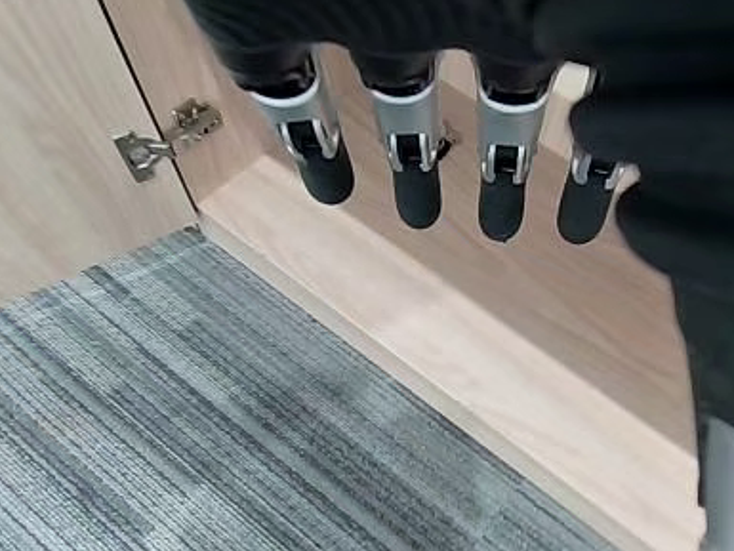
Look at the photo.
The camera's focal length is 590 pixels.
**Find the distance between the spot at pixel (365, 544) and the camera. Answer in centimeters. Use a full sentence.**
The spot at pixel (365, 544) lies at roughly 53.1 cm from the camera.

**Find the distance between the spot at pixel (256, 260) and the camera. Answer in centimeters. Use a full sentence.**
The spot at pixel (256, 260) lies at roughly 65.2 cm from the camera.

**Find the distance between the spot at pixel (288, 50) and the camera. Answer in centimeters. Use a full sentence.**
The spot at pixel (288, 50) lies at roughly 10.2 cm from the camera.

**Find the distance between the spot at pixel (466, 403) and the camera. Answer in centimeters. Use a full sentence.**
The spot at pixel (466, 403) lies at roughly 53.5 cm from the camera.

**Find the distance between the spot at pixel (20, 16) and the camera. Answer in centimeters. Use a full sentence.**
The spot at pixel (20, 16) lies at roughly 47.0 cm from the camera.

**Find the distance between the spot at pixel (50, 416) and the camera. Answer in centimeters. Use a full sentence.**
The spot at pixel (50, 416) lies at roughly 60.9 cm from the camera.

